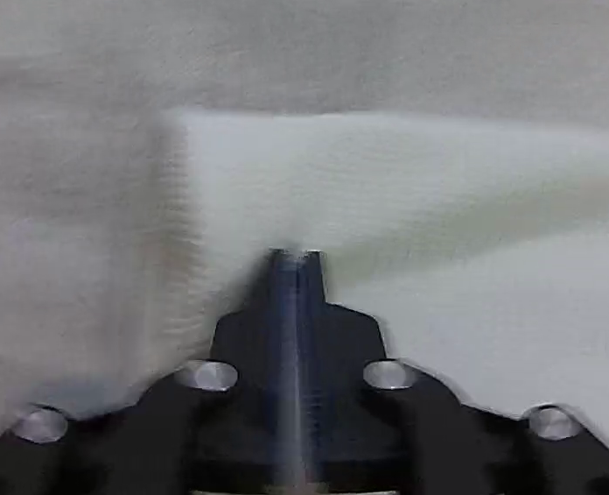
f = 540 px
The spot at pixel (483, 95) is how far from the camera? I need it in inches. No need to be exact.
The spot at pixel (483, 95) sits about 6 in away.
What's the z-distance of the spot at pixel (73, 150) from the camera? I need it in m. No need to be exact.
The depth is 0.15 m.
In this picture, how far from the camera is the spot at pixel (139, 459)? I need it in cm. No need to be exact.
Looks like 7 cm.
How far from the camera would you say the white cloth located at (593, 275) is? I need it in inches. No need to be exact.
Approximately 6 in.
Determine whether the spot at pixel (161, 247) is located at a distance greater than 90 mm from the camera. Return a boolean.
True
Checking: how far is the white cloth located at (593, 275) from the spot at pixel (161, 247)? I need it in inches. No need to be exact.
Roughly 5 in in a straight line.
